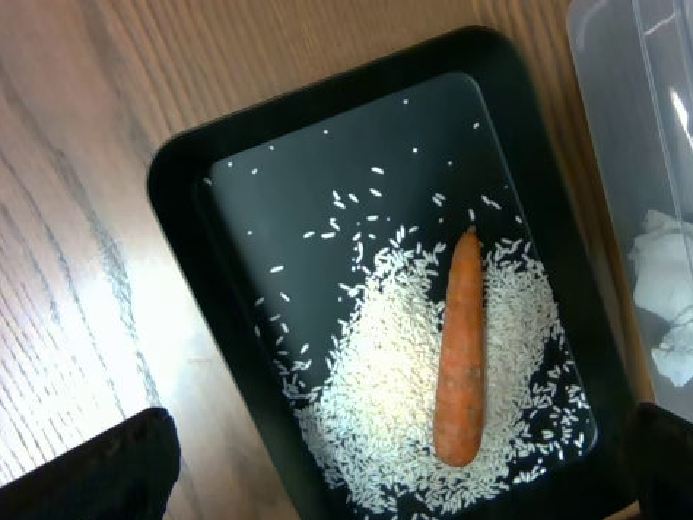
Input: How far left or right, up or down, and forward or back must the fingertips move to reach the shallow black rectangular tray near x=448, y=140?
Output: Right 0.030 metres, up 0.017 metres, forward 0.198 metres.
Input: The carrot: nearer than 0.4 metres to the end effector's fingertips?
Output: Yes.
